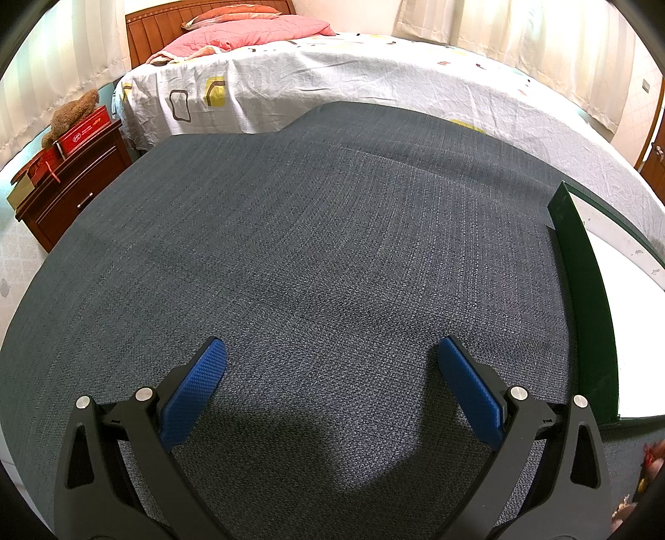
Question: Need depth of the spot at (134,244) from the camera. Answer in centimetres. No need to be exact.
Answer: 15

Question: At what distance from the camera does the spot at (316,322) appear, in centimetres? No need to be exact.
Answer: 12

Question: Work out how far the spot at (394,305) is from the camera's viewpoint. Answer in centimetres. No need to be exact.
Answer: 12

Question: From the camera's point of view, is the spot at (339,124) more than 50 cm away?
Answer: nope

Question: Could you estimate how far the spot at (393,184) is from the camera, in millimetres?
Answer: 185

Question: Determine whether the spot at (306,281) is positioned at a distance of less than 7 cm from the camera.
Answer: nope

